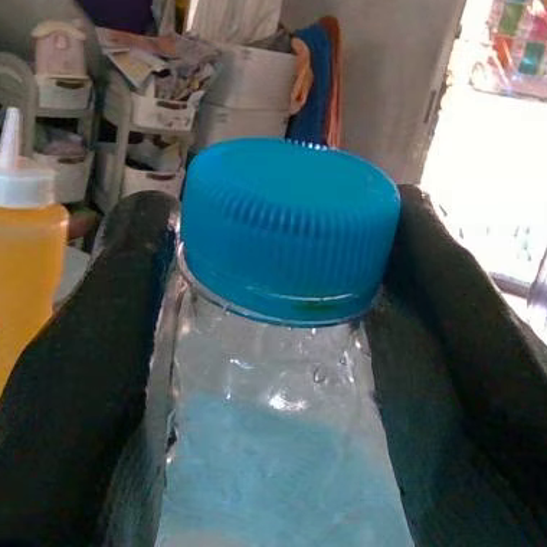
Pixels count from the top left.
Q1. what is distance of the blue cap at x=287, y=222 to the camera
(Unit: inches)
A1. That's 2.7 in.

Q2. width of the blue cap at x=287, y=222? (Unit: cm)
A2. Probably around 2.8 cm.

